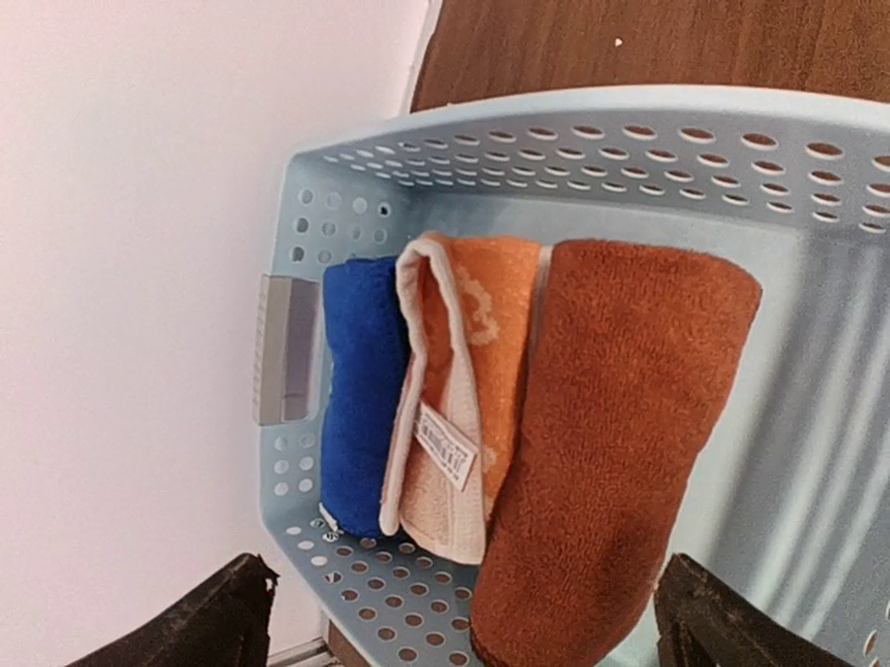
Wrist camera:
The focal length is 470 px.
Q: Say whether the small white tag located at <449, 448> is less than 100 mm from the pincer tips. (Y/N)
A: Y
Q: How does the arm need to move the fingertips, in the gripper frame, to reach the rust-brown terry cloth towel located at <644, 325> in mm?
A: right by 48 mm / up by 44 mm / forward by 46 mm
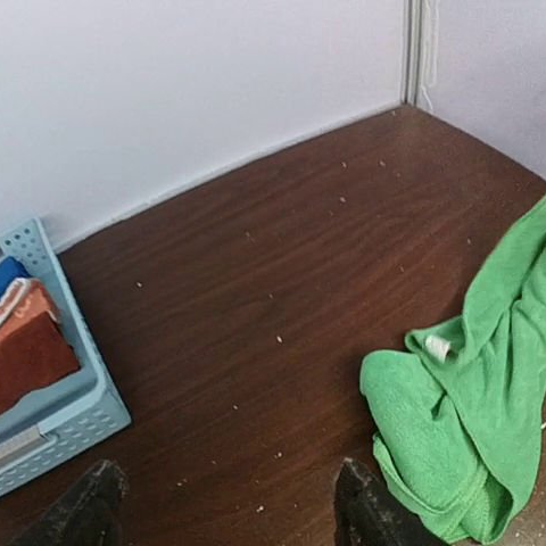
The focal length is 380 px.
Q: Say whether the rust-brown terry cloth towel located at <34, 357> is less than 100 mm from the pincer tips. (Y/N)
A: N
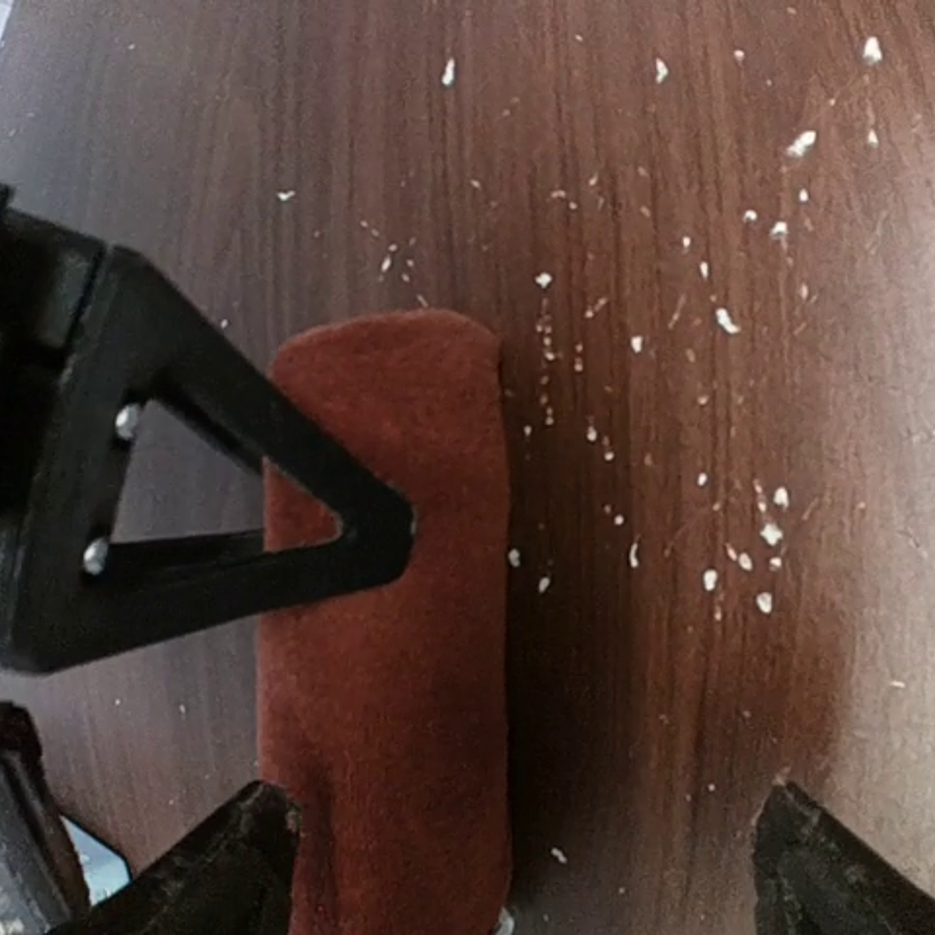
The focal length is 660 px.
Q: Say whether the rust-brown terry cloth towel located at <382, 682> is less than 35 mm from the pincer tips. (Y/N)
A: N
